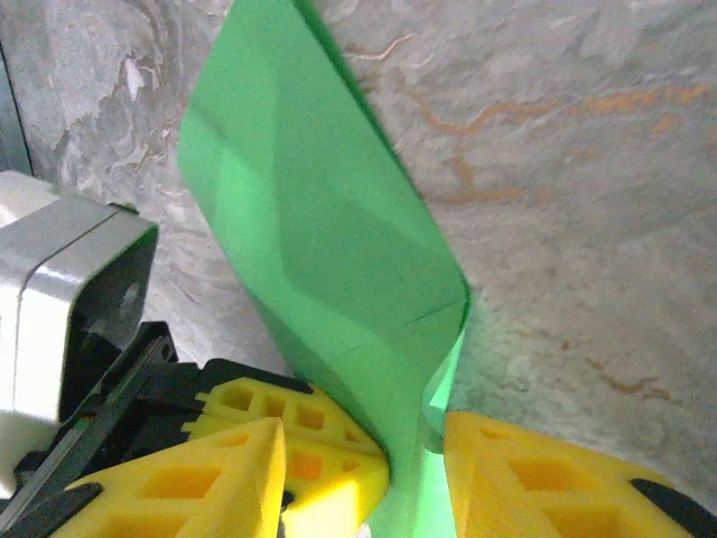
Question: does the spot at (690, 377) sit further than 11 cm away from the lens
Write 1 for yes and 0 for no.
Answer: 0

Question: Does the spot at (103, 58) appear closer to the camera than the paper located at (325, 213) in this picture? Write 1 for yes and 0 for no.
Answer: 0

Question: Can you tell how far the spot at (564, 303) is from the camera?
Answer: 8.7 cm

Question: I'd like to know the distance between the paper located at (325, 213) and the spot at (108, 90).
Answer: 19.3 cm

